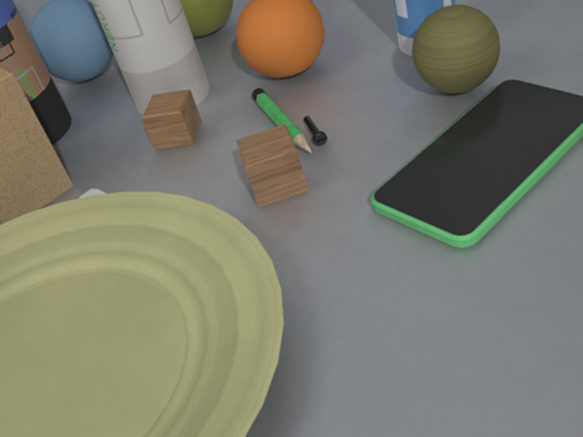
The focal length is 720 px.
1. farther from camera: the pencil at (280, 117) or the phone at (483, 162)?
pencil
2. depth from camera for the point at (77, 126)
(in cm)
57.1
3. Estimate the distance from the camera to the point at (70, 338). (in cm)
38.4
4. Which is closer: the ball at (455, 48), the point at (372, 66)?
ball at (455, 48)
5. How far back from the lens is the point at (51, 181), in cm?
49.0
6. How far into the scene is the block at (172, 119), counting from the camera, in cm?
49.5
